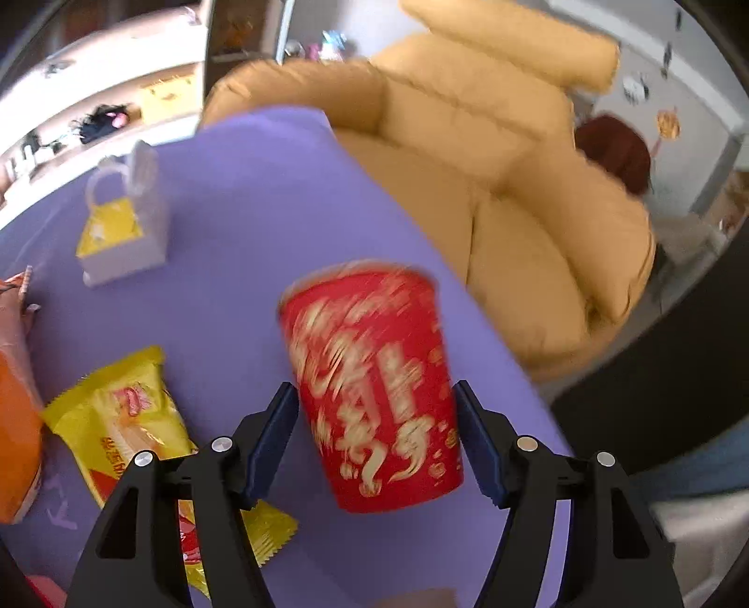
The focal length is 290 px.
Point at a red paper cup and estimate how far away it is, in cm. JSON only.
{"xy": [374, 384], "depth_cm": 8.5}
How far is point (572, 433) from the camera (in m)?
0.499
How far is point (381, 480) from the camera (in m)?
0.078
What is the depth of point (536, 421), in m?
0.152
